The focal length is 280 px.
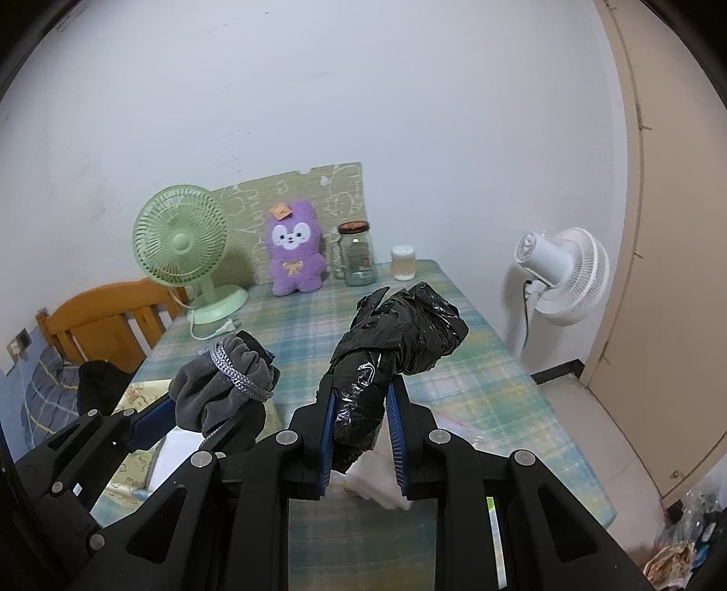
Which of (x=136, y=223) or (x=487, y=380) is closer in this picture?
(x=487, y=380)

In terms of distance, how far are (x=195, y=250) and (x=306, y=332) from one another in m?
0.28

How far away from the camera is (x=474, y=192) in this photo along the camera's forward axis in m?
0.68

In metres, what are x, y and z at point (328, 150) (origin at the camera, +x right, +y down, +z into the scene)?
(-0.079, -0.395, 0.592)

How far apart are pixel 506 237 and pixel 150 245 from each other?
0.93 meters

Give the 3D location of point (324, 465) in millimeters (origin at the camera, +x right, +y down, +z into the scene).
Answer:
(-11, 43, 71)

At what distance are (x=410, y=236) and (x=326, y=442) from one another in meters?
0.71

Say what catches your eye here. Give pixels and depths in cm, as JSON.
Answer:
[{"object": "checked tablecloth", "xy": [454, 373], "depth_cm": 37.8}, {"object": "crumpled black plastic bag", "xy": [400, 336], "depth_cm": 11.4}]

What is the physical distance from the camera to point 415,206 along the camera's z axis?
2.249ft

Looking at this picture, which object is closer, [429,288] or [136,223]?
[429,288]

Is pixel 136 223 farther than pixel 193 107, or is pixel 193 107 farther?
pixel 193 107

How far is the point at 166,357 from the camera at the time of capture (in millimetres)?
482

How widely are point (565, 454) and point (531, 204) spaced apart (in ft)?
2.45

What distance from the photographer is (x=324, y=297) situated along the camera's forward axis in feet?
2.04

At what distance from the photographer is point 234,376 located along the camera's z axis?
120 mm

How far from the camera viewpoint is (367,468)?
0.716ft

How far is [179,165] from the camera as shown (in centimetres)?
54.2

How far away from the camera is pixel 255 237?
0.68 m
